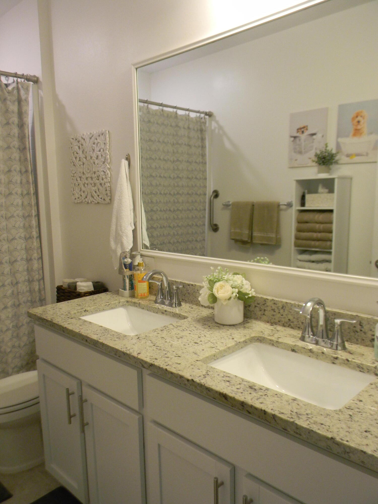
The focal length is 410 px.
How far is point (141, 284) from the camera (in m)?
1.98
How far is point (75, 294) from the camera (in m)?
2.36
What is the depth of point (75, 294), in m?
2.36
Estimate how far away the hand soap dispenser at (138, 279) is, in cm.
201.8
